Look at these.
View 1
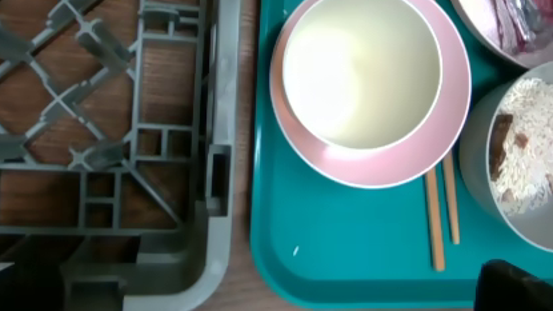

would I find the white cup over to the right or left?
Right
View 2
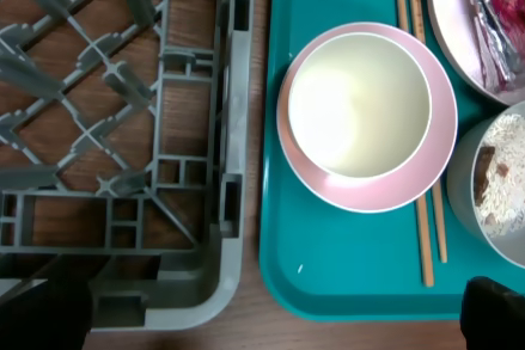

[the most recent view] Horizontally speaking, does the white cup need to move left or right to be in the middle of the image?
Left
